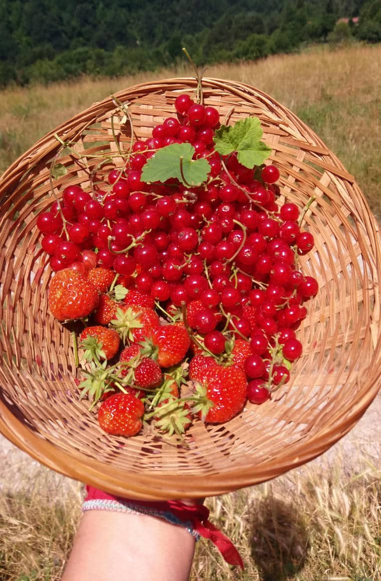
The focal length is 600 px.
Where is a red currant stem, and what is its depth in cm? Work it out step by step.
Pixel: (56, 196)
Edge pixels: (53, 158), (66, 239)
Size in the image = sqrt((66 - 53)^2 + (239 - 158)^2) = 82 px
Real size: about 4.9 cm
Depth = focal length * real size / size in the image = 600 * 4.9 / 82 = 35.9 cm
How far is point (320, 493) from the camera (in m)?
0.400
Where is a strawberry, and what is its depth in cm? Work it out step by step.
Pixel: (221, 394)
Edge pixels: (205, 421), (237, 367)
Size in the image = sqrt((237 - 205)^2 + (421 - 367)^2) = 63 px
Real size: about 3.2 cm
Depth = focal length * real size / size in the image = 600 * 3.2 / 63 = 30.5 cm
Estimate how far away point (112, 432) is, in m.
0.299
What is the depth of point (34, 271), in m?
0.367
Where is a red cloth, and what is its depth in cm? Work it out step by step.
Pixel: (183, 516)
Edge pixels: (88, 485), (241, 559)
Size in the image = sqrt((241 - 88)^2 + (559 - 485)^2) = 170 px
Real size: about 8.3 cm
Depth = focal length * real size / size in the image = 600 * 8.3 / 170 = 29.3 cm
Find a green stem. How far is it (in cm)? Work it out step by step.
Pixel: (197, 78)
Edge pixels: (184, 46), (203, 103)
Size in the image = sqrt((203 - 184)^2 + (103 - 46)^2) = 60 px
Real size: about 3.6 cm
Depth = focal length * real size / size in the image = 600 * 3.6 / 60 = 36.0 cm
